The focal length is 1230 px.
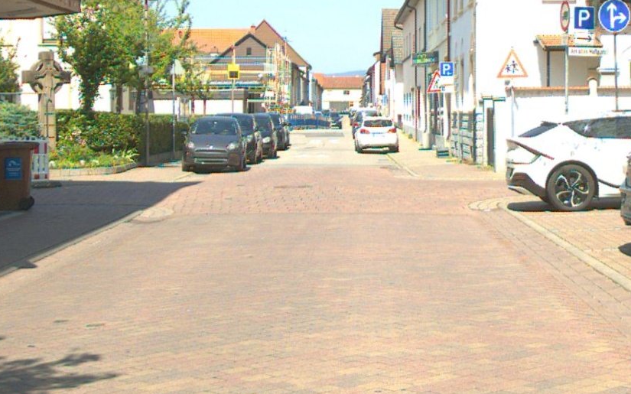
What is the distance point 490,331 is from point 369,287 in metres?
2.40

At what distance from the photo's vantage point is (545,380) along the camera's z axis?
277 inches

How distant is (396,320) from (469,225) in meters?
8.57

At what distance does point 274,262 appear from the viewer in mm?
12935

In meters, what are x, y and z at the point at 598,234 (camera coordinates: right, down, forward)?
(3.60, 0.46, 15.57)

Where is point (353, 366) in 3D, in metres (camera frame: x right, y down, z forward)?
(0.23, 0.97, 7.48)

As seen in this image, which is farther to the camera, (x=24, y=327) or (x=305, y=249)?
(x=305, y=249)

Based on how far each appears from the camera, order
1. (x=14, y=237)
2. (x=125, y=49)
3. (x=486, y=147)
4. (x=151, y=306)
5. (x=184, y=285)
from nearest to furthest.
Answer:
1. (x=151, y=306)
2. (x=184, y=285)
3. (x=14, y=237)
4. (x=486, y=147)
5. (x=125, y=49)

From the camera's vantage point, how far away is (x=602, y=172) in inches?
772

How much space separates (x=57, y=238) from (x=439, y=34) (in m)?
35.3

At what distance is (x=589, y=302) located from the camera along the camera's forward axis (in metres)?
10.0

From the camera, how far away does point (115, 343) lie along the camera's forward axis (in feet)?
28.3

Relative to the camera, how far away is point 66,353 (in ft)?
27.0

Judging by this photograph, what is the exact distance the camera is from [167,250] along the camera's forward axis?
14.5m

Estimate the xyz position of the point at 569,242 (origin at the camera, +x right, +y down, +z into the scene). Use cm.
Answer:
(306, 53, 1482)

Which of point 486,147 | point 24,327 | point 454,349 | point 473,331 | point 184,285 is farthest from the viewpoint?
point 486,147

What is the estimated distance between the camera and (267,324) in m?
9.12

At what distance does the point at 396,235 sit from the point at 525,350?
26.1 feet

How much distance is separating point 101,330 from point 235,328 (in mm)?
991

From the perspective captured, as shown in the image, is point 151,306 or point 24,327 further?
point 151,306

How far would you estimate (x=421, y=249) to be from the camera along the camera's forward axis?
14.3 m

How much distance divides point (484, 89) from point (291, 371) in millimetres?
28542
